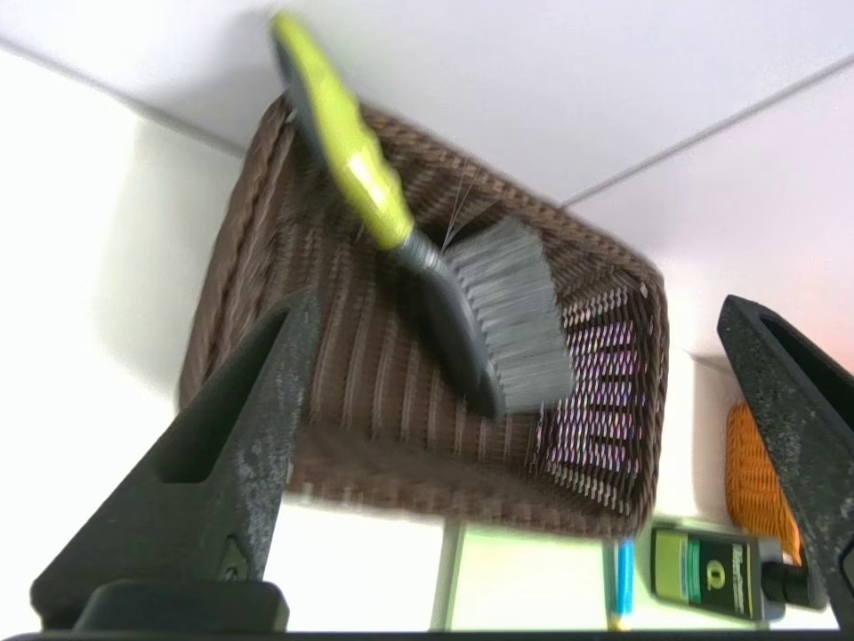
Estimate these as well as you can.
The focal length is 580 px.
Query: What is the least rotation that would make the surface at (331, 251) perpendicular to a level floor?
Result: 86°.
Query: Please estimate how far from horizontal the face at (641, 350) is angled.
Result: 78°.
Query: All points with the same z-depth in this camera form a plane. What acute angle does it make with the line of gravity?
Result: 58°.
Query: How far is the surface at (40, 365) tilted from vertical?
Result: 90°.
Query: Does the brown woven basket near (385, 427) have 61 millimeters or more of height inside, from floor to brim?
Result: Yes.
